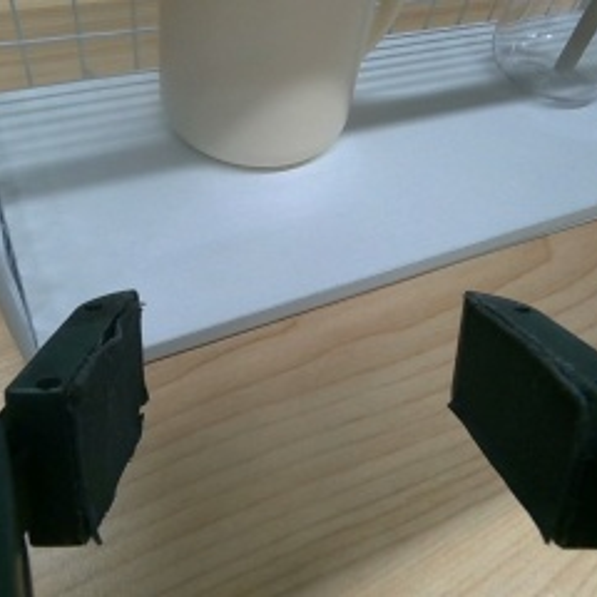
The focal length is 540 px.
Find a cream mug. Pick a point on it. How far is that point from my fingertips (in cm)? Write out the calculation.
Where the fingertips would meet: pixel (292, 334), depth ≈ 11.4 cm
Cream mug: pixel (259, 55), depth ≈ 19.4 cm
Forward = object depth − fingertip depth = 19.4 − 11.4 = 8.0 cm
Right of the fingertips ≈ -0.5 cm
Down from the fingertips ≈ -9.5 cm
Total distance = √(forward² + right² + down²) = √(8.0² + (-0.5)² + (-9.5)²) = 12.4 cm
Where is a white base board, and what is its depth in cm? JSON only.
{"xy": [463, 167], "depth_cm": 24.9}
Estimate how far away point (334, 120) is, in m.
0.231
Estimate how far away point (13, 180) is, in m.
0.216
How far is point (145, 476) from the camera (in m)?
0.167
